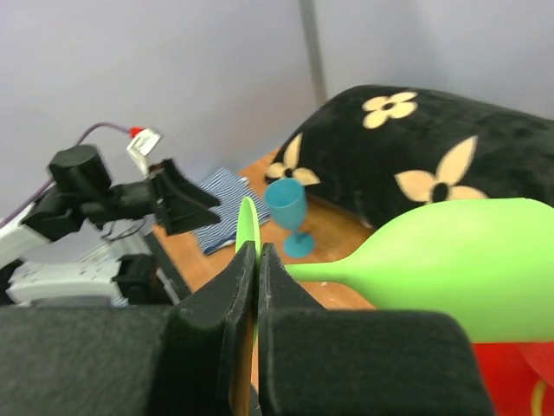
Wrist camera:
At what distance from the camera does the surface at 233,43 appear? Tell me briefly.
Answer:
89.3 cm, roughly.
is the surface at 526,74 behind the surface at 544,293 depth-wise
Yes or no?
Answer:
Yes.
Work out how far the surface at 223,109 is from the surface at 544,293. Tell me briefly.
Answer:
Close to 91.6 cm.
What depth does the camera see the surface at 529,197 at? Tell me briefly.
Answer:
45.0 cm, roughly.
Figure out the depth difference between the surface at 223,109 and the closer surface at 29,90
Tell me briefly.
Answer:
That's about 27.5 cm.
Checking: how far is the surface at 531,322 from my camera right now? Tell me briefly.
Answer:
Roughly 15.1 cm from the viewpoint.
